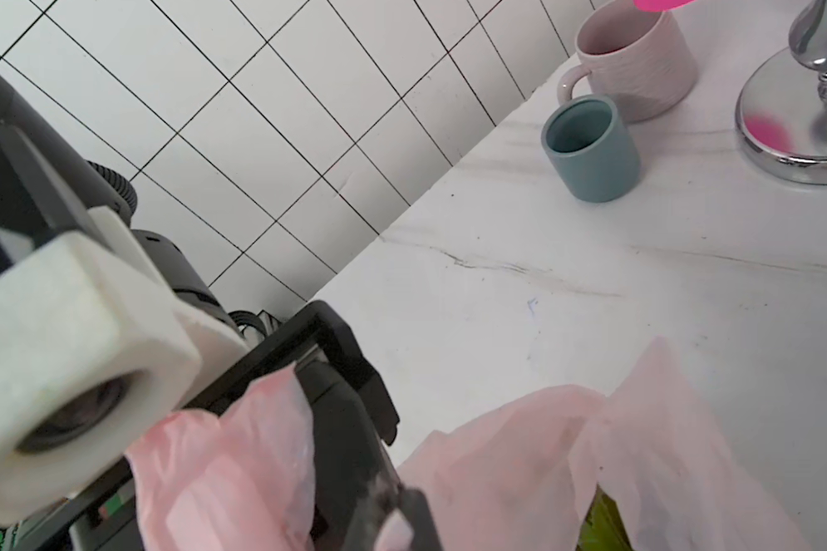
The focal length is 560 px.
- the grey-blue cup at pixel (598, 150) width (centimetres): 7.1
- the pale pink mug at pixel (637, 60) distance from the grey-blue cup at pixel (598, 150) (centimetres): 10.2
- viewer distance to the pale pink mug at pixel (637, 60) (centimetres): 53.7
